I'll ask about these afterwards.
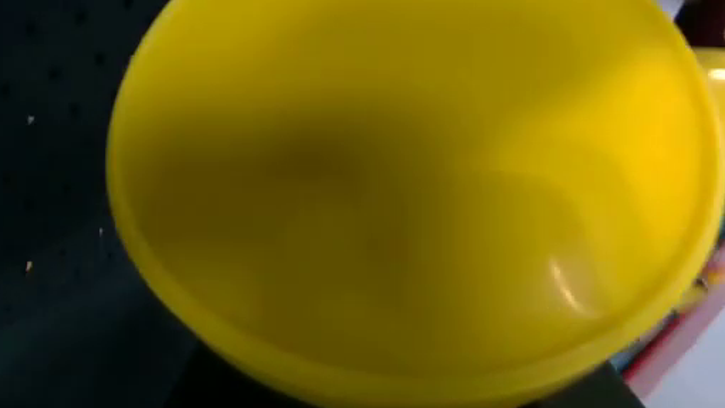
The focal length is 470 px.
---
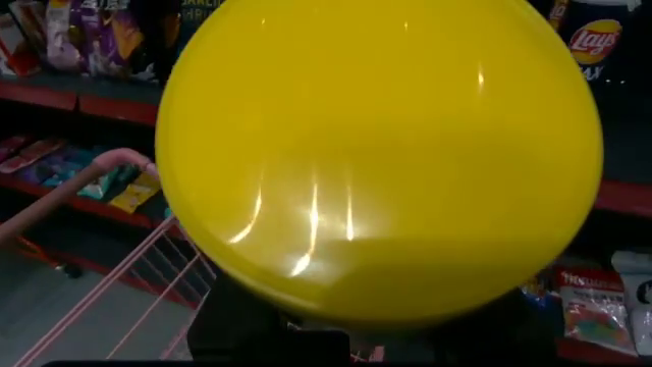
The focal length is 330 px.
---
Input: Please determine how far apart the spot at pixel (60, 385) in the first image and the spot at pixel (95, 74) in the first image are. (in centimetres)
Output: 19.9 cm.
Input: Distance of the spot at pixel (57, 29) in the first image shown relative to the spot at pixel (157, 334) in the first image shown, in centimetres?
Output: 19.8 cm.
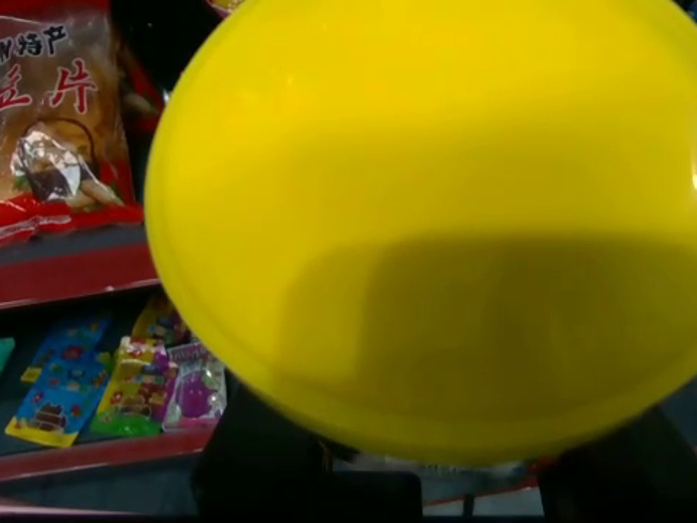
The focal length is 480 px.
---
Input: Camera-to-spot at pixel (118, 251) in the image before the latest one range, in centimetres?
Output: 139.4 cm.
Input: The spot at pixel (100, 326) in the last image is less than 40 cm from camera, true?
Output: No.
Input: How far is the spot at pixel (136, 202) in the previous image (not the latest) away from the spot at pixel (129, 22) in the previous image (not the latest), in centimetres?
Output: 53.7 cm.
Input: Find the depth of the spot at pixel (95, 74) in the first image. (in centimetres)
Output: 27.7 cm.
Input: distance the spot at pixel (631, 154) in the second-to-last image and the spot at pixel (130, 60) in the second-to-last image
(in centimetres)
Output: 102.2 cm.
